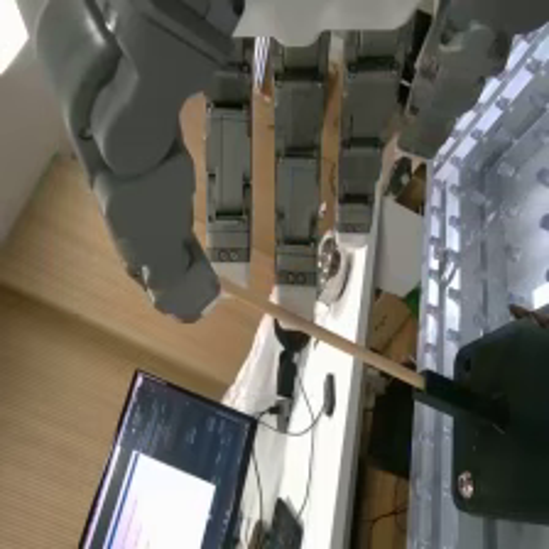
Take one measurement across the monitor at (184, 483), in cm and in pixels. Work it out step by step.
Real size ≈ 31.9 cm
Edges: (109, 459), (240, 502)
Size in pixels = √((240 - 109)² + (502 - 459)²) = 138 px
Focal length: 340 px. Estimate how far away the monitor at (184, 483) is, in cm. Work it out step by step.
Depth = focal length · real size / size in pixels = 340 · 31.9 / 138 = 78.6 cm
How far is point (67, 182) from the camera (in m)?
2.65
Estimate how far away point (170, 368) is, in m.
2.50
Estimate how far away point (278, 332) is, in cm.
91.5
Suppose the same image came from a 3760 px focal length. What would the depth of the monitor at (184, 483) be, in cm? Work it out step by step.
Depth = focal length · real size / size in pixels = 3760 · 31.9 / 138 = 869.2 cm
